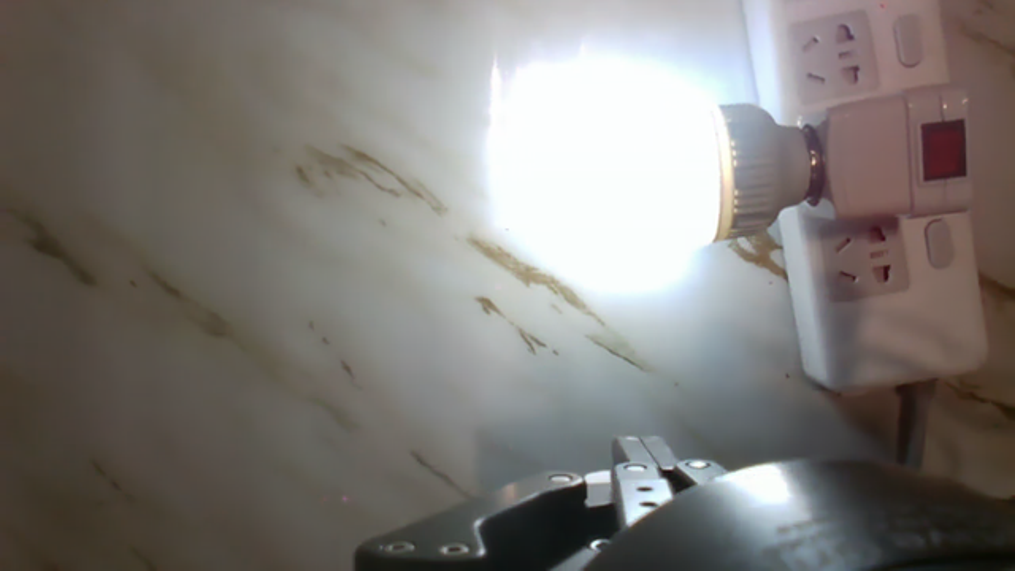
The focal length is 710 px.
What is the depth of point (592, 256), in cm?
34.1
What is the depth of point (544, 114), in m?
0.335
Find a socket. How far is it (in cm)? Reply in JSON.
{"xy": [830, 40], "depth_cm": 29.5}
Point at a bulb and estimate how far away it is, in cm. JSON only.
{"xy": [608, 134], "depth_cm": 33.5}
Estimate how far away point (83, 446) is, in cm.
36.3
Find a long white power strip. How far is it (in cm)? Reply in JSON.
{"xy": [850, 64], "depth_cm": 29.5}
